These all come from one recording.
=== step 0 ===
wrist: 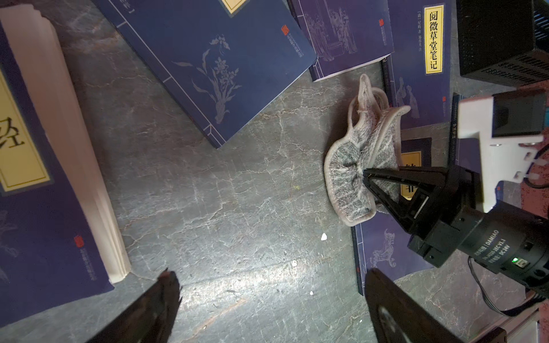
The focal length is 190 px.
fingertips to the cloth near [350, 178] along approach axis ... 14.8 centimetres.
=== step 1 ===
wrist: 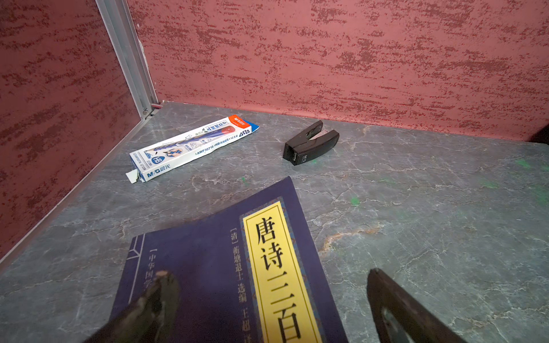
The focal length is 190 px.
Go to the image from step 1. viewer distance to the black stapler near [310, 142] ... 30.9 centimetres.
